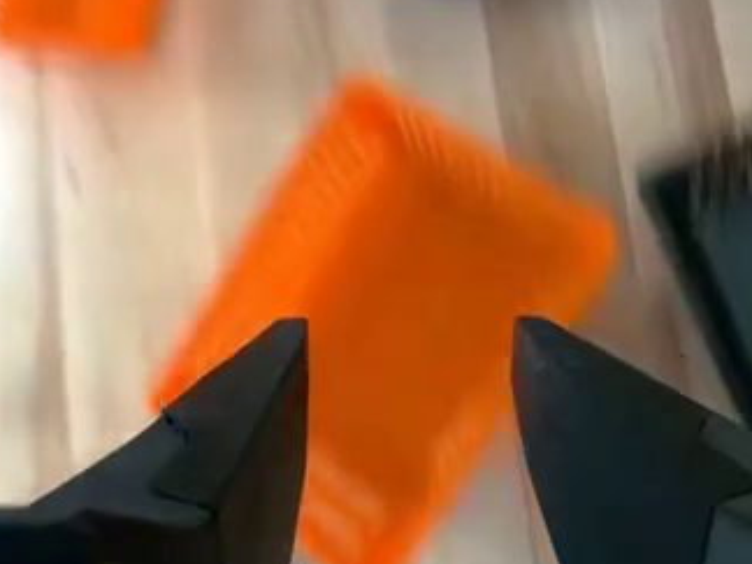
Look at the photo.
Along the gripper's pointing direction, how far is the fingertip plane from the slanted orange basket at (x=381, y=323)?
[A] 3.8 inches
[B] 7.5 inches
[B]
Verify: TCP axis passes within 1.9 inches of the slanted orange basket at (x=381, y=323).
[A] No
[B] Yes
[A]
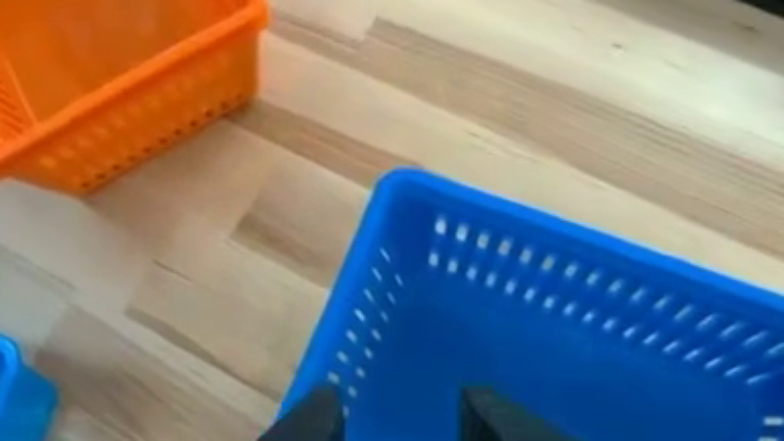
Along the gripper's pointing direction, how far is the fingertip plane from the blue basket at (x=638, y=419)?
[A] 4.1 inches
[B] 1.9 inches
[A]
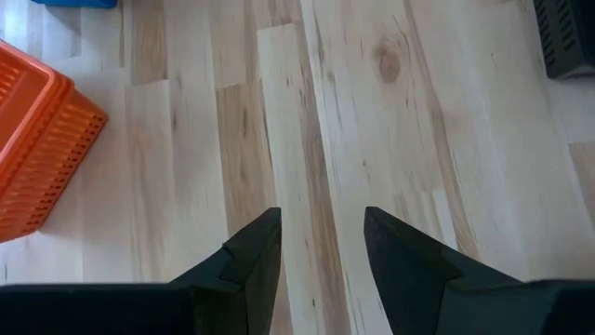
Along the gripper's pointing direction, how far is the fingertip plane from the orange basket at (x=38, y=148)?
[A] 4.9 inches
[B] 23.7 inches
[C] 10.8 inches
[D] 52.0 inches
[A]
